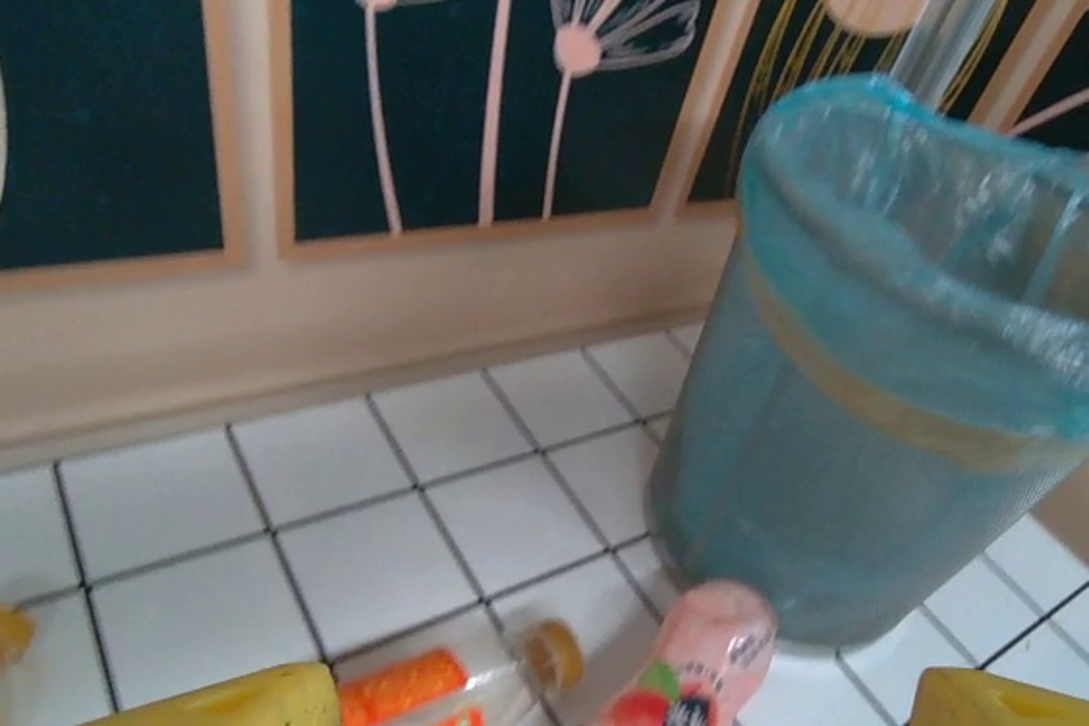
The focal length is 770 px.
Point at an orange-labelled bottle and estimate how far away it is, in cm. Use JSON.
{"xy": [416, 721], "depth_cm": 36.3}
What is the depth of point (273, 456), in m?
0.52
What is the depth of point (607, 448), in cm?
61.1
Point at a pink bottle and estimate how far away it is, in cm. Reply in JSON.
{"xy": [667, 721], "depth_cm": 38.8}
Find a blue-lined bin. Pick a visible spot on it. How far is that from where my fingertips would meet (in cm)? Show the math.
Where the fingertips would meet: pixel (625, 703), depth ≈ 9.4 cm
Blue-lined bin: pixel (927, 362), depth ≈ 32.0 cm
Ahead = object depth - fingertip depth = 32.0 - 9.4 = 22.6 cm
Right of the fingertips ≈ 13.1 cm
Down from the fingertips ≈ -6.1 cm
Total distance = √(ahead² + right² + down²) = √(22.6² + 13.1² + (-6.1)²) = 26.8 cm
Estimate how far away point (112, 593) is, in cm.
42.5
